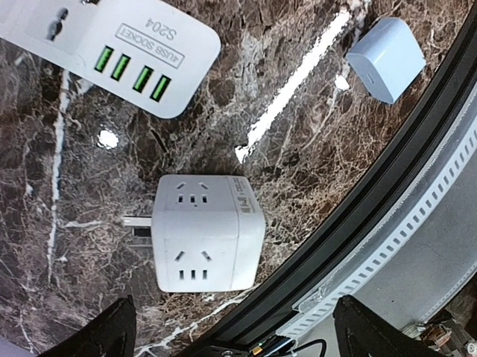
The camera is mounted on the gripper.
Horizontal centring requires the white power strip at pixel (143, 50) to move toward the right.
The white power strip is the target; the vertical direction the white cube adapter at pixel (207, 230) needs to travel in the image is up.
